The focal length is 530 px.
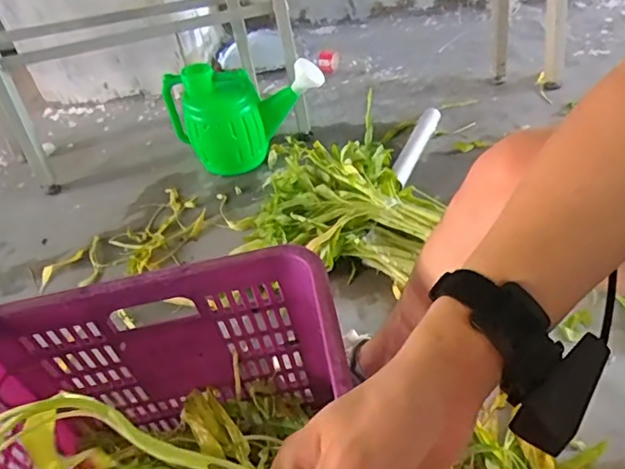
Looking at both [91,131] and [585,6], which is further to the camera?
[585,6]

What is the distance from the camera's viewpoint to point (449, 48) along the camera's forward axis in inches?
65.48

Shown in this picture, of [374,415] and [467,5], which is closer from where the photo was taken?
[374,415]

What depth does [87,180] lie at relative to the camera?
1.37m

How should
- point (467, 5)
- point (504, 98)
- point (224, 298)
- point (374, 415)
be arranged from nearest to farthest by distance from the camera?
point (374, 415) → point (224, 298) → point (504, 98) → point (467, 5)

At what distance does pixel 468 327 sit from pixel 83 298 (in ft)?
1.45

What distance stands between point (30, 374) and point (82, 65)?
1.03 m

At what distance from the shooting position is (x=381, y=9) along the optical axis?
1.86 meters

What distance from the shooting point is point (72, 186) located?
135.3 cm

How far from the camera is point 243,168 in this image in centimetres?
131.0

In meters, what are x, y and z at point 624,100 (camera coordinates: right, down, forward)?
(0.197, -0.085, 0.329)

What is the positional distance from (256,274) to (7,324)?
27.6 centimetres

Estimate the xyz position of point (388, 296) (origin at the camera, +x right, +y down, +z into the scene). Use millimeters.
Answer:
(145, 119, 1003)

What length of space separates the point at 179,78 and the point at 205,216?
32.2 centimetres

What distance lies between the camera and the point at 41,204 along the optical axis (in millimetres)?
1306

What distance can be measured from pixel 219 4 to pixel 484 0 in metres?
0.97

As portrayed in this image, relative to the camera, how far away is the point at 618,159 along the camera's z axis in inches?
12.28

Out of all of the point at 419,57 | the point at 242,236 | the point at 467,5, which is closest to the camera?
the point at 242,236

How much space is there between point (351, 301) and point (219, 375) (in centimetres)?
35.3

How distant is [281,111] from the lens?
130.3cm

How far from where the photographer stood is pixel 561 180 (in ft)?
1.04

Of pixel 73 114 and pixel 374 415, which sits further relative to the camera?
pixel 73 114

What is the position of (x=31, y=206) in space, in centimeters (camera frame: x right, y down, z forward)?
(-68.1, -6.7, 129.5)
